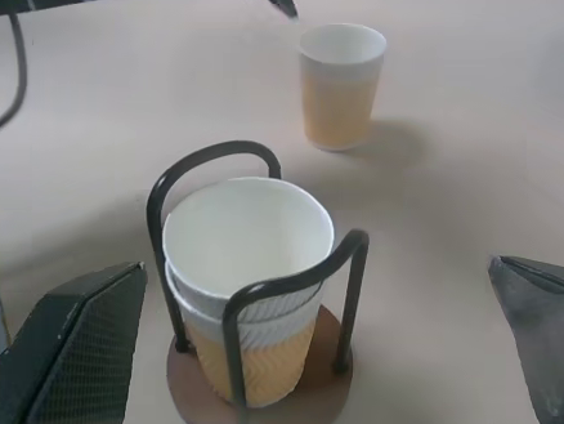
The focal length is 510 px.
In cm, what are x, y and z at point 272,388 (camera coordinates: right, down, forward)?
(-0.5, 8.6, 24.3)

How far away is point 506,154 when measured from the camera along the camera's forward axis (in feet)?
1.448

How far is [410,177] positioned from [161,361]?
0.807ft

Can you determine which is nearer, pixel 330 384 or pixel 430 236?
pixel 330 384

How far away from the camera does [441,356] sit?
0.291 metres

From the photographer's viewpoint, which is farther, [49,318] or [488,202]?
[488,202]

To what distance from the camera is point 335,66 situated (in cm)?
38.2

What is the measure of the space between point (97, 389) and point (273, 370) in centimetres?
16.4

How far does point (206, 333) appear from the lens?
21.3 centimetres

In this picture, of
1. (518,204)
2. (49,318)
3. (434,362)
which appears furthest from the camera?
(518,204)

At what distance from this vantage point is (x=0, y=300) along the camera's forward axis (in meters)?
0.328

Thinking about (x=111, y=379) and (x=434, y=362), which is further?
(x=434, y=362)

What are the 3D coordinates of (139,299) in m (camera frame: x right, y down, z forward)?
(-0.028, 0.017, 0.098)

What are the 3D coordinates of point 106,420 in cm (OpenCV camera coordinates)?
(-2.7, 3.2, 7.7)

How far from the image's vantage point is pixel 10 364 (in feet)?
0.205

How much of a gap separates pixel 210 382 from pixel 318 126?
24.1 centimetres

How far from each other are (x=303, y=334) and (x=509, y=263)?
0.139m

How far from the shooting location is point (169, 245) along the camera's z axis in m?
0.213

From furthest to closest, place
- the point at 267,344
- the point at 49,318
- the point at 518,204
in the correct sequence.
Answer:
the point at 518,204
the point at 267,344
the point at 49,318

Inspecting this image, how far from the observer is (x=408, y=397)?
0.894 ft

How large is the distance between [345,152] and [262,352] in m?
0.262

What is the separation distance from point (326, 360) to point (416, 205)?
0.163 m

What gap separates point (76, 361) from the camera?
68mm
